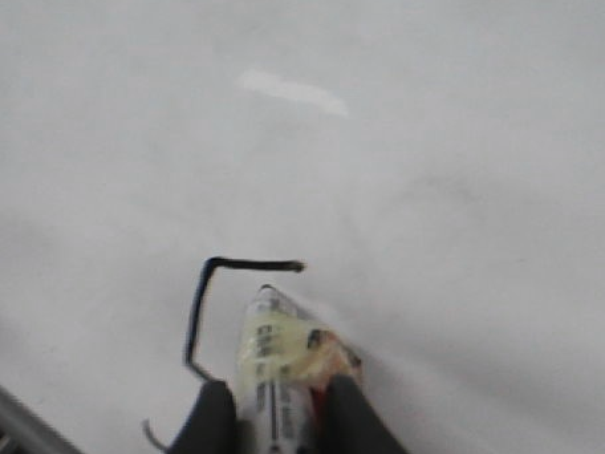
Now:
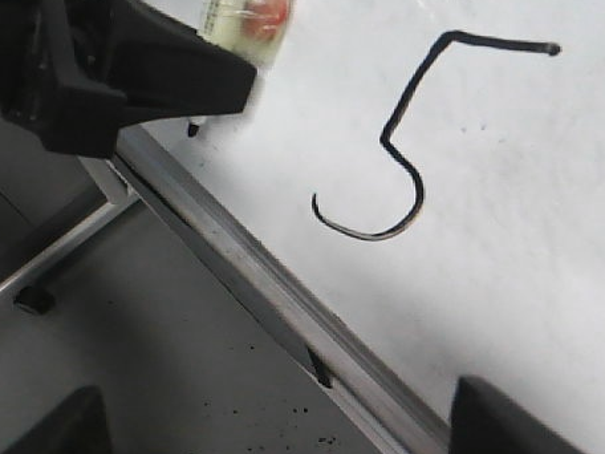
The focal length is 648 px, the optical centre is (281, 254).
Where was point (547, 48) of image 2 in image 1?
[292, 266]
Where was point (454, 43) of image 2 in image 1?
[218, 268]
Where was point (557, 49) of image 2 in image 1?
[301, 266]
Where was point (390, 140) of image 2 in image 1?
[194, 360]
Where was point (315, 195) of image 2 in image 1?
[147, 421]
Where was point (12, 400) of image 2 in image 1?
out of view
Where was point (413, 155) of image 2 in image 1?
[217, 374]
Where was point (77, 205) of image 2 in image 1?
hidden
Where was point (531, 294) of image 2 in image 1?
out of view
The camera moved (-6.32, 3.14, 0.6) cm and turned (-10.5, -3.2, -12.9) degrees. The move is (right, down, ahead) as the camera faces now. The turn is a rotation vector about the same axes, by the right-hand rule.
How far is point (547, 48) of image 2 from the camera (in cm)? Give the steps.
In image 1: (292, 266)
Lens distortion: small
Without the rotation = (292, 266) rotated by (10.5, 3.2, 12.9) degrees = (339, 153)
Parallax in x = 339 - 547 = -208 px
Pixels from centre = 339 - 281 = 58 px
Depth = (focal length * move right - pixels from centre * move ahead) / parallax = (648 * (-6.32) - 58 * 0.6) / (-208) = (-4095.36 - 34.8) / (-208) = -4130.16 / (-208) = 19.9 cm
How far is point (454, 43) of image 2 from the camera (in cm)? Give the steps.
In image 1: (218, 268)
Lens distortion: small
Without the rotation = (218, 268) rotated by (10.5, 3.2, 12.9) degrees = (265, 139)
Parallax in x = 265 - 454 = -189 px
Pixels from centre = 265 - 281 = -16 px
Depth = (focal length * move right - pixels from centre * move ahead) / parallax = (648 * (-6.32) - (-16) * 0.6) / (-189) = (-4095.36 - (-9.6)) / (-189) = -4085.76 / (-189) = 21.6 cm
